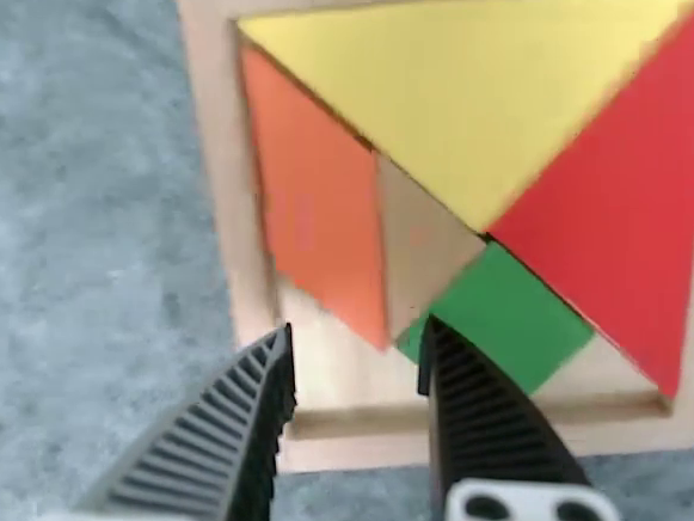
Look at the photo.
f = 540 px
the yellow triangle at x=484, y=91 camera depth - 4.6 inches
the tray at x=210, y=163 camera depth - 4.8 inches
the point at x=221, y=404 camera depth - 3.8 inches
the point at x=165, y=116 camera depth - 5.0 inches
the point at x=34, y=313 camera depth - 5.5 inches
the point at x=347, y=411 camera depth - 5.8 inches
